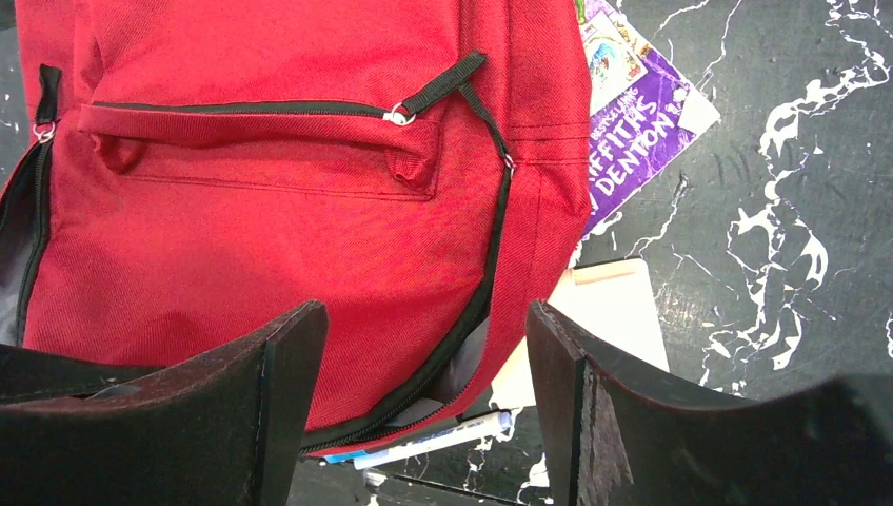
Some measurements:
Which way must the camera pan, right or left, for the bag at x=268, y=168 to arrive at the middle of the frame? Answer in JSON.
Answer: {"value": "left"}
If each half of the frame held a separate inventory, which half's inventory, left or right, would be missing the purple book at x=652, y=113? Answer in JSON.
Answer: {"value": "left"}
